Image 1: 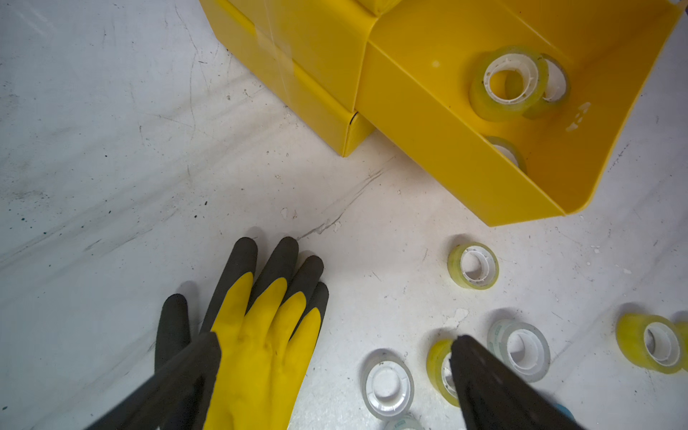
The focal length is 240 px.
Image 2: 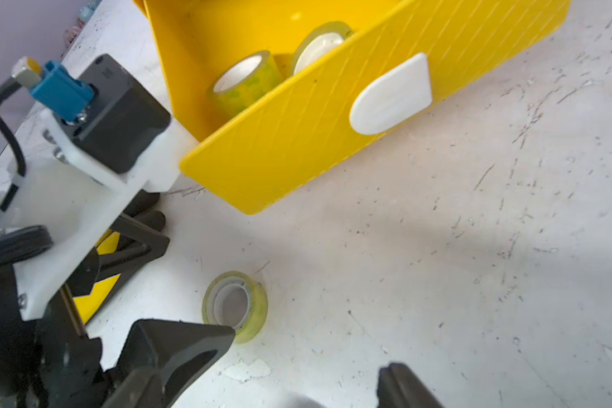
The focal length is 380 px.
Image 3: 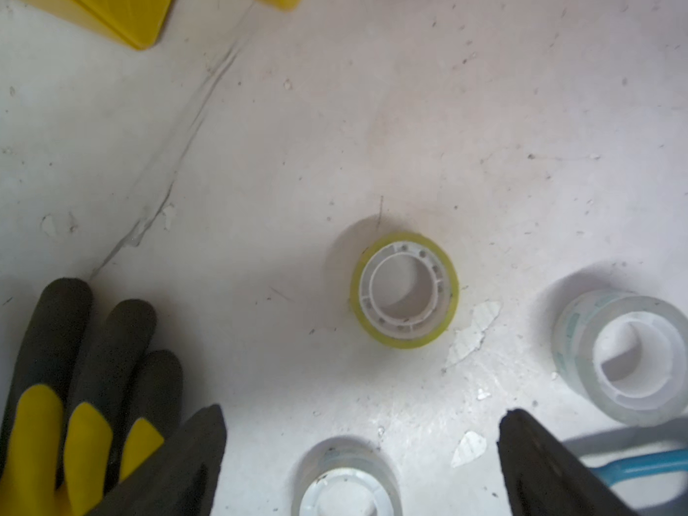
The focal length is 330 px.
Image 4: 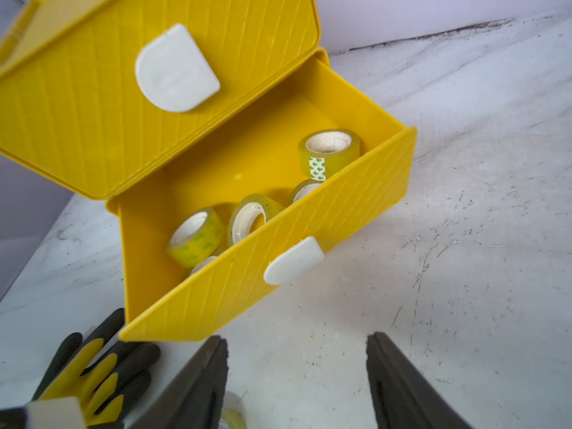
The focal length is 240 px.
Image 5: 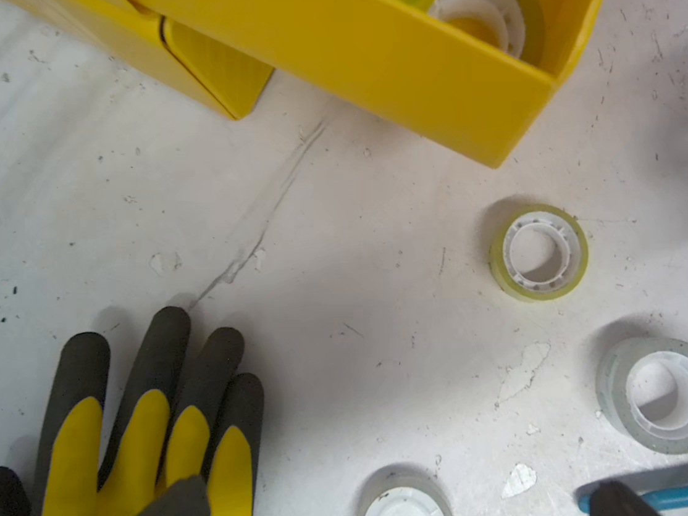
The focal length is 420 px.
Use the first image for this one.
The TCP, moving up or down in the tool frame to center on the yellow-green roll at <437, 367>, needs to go 122 mm down.
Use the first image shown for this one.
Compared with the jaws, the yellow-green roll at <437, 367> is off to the right.
